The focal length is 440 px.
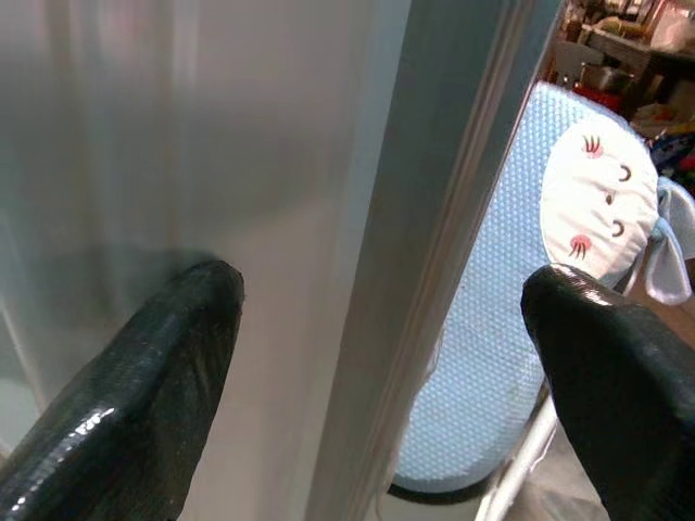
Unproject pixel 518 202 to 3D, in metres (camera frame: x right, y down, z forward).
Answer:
(0.177, -0.057, 0.446)

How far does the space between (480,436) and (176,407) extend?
431 mm

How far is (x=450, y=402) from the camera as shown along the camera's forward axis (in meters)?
0.442

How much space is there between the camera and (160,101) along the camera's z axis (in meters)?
0.078

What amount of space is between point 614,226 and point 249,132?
0.435 meters

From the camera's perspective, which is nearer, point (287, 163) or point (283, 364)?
point (287, 163)

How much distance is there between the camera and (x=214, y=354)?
82 mm

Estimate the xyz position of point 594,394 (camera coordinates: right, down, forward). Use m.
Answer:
(0.043, 0.023, 0.075)

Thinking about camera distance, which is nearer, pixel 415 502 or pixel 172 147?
pixel 172 147

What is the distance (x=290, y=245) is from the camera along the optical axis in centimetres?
10.2

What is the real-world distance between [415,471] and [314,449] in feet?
1.080

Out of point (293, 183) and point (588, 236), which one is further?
point (588, 236)

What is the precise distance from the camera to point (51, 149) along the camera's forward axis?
79 millimetres

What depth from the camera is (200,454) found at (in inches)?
3.19

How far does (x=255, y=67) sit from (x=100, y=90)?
1.05 inches

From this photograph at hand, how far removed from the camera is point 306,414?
142 mm

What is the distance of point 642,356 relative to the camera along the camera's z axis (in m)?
0.064
